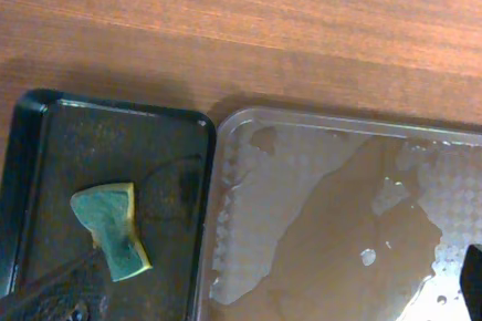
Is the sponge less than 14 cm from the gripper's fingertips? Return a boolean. False
